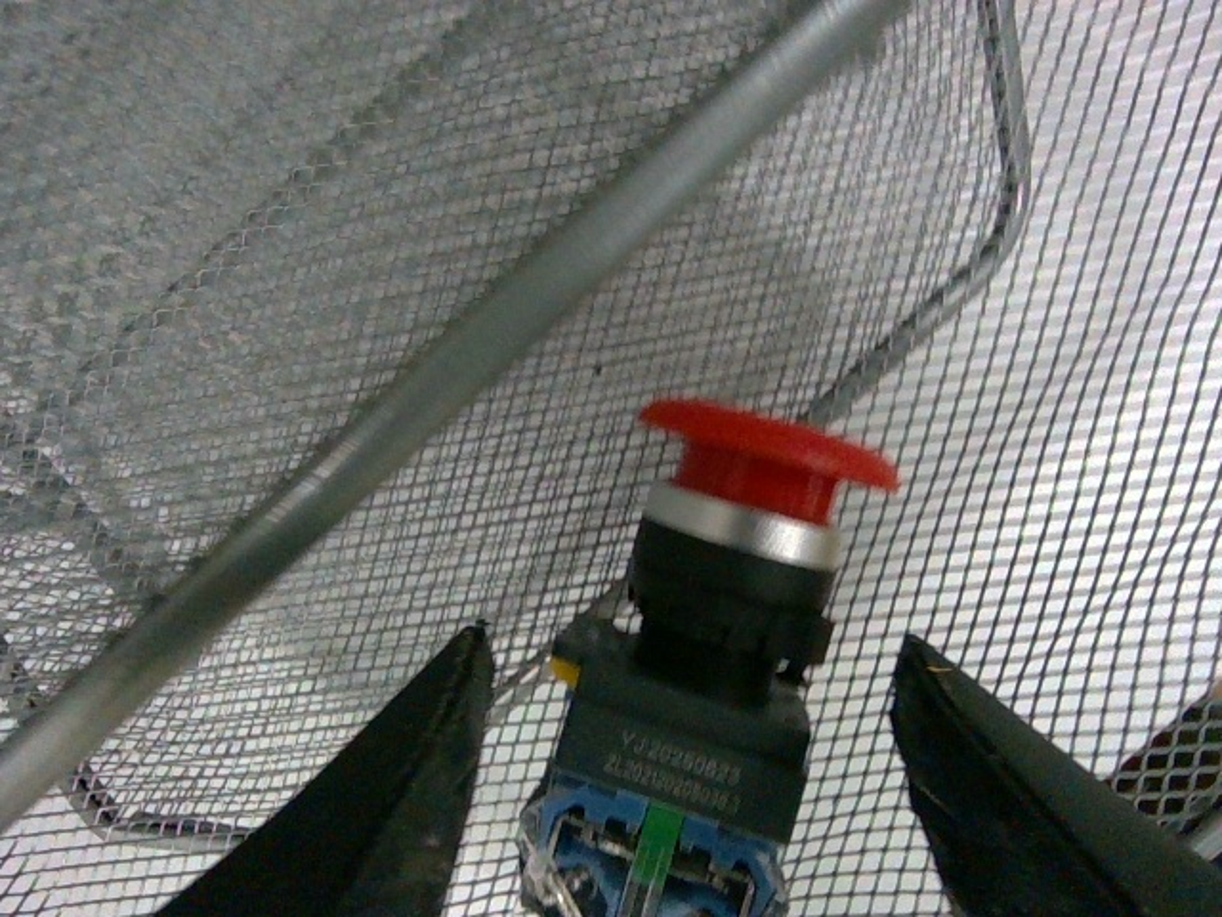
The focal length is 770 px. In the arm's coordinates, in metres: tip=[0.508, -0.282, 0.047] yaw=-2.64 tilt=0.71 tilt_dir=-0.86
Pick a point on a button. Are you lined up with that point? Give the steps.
Button: pixel (711, 717)
Spot straight below the gripper: (677, 630)
Offset right in the image ≈ 0.004 m
Offset up in the image ≈ -0.011 m
Image right, in the arm's axes = (cos(yaw), sin(yaw)) = (cos(-2.64), sin(-2.64)) = (-0.877, -0.481)
Image up, in the arm's axes = (-sin(yaw), cos(yaw)) = (0.481, -0.877)
Move = offset right · image right + offset up · image up = 0.004 · (-0.877, -0.481) + (-0.011) · (0.481, -0.877) = (-0.009, 0.008) m
Goal = tip + move = (0.508, -0.282) + (-0.009, 0.008) = (0.499, -0.274) m
Distance to move = √((-0.009)² + 0.008²) = 0.012 m
Lined up (within 0.02 m)? 0.012 < 0.02, so yes
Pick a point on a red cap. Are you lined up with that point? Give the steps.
Red cap: pixel (768, 449)
Spot straight below the gripper: (677, 630)
Offset right in the image ≈ 0.012 m
Offset up in the image ≈ 0.022 m
Image right, in the arm's axes = (cos(yaw), sin(yaw)) = (cos(-2.64), sin(-2.64)) = (-0.877, -0.481)
Image up, in the arm's axes = (-sin(yaw), cos(yaw)) = (0.481, -0.877)
Move = offset right · image right + offset up · image up = 0.012 · (-0.877, -0.481) + 0.022 · (0.481, -0.877) = (0.000, -0.025) m
Goal = tip + move = (0.508, -0.282) + (0.000, -0.025) = (0.508, -0.307) m
Distance to move = √(0.000² + (-0.025)²) = 0.025 m
Lined up (within 0.02 m)? 0.025 ≥ 0.02, so no
